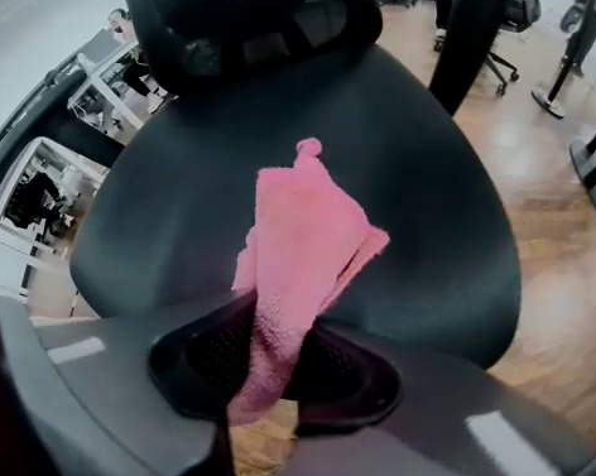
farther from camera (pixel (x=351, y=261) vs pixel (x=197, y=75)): pixel (x=197, y=75)
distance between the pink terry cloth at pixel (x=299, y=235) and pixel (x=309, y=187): 2 centimeters
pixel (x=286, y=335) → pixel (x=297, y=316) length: 1 centimeter
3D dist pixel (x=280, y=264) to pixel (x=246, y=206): 8 centimeters
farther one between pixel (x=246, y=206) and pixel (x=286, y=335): pixel (x=246, y=206)
